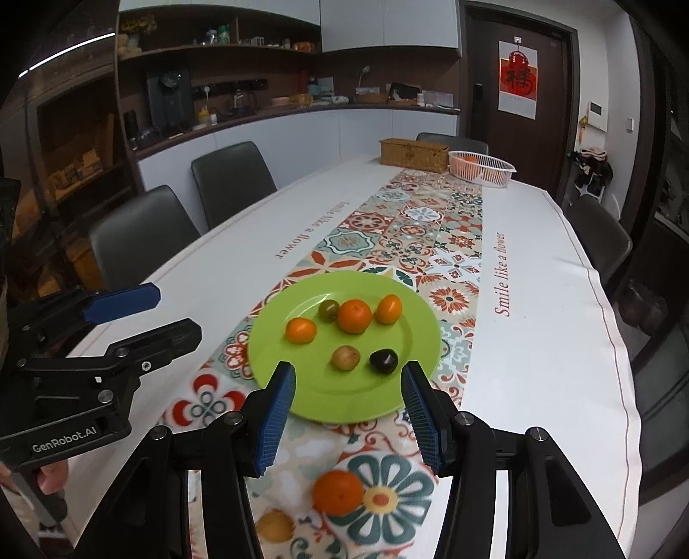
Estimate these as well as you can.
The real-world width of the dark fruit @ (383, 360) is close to 0.029 metres.
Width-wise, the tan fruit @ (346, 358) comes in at 0.027 metres.
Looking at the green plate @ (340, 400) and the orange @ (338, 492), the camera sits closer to the orange.
